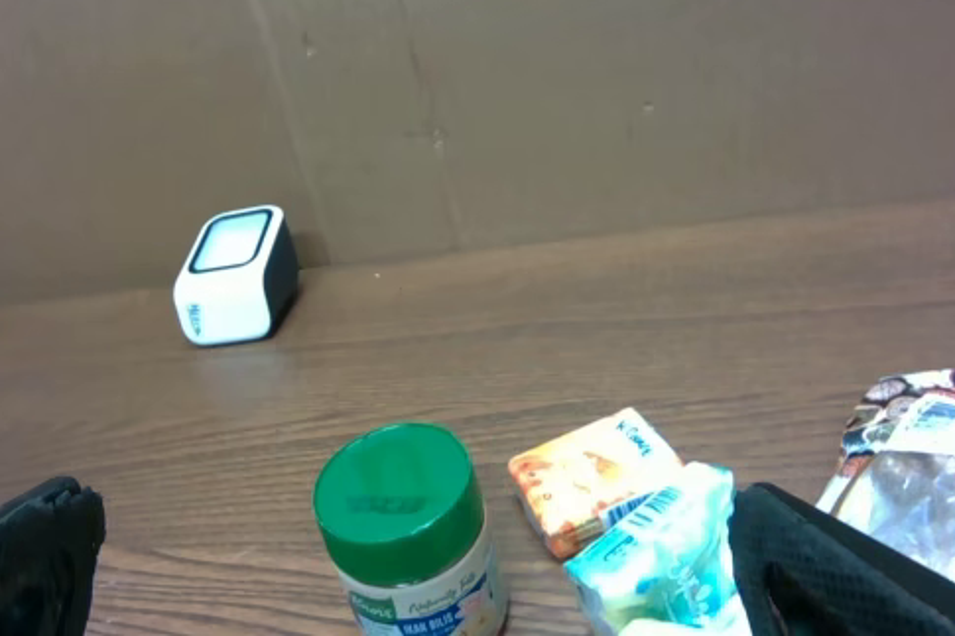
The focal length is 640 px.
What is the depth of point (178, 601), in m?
0.33
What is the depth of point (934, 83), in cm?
49.3
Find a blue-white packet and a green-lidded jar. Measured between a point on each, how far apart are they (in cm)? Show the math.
Blue-white packet: pixel (650, 573), depth ≈ 23.4 cm
Green-lidded jar: pixel (400, 507), depth ≈ 23.8 cm
Difference in the image plane ≈ 9.5 cm
Depth difference = 23.8 − 23.4 = 0.4 cm
Distance = √(difference in the image plane² + depth difference²) = √(9.5² + 0.4²) = 9.5 cm
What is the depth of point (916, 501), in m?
0.23
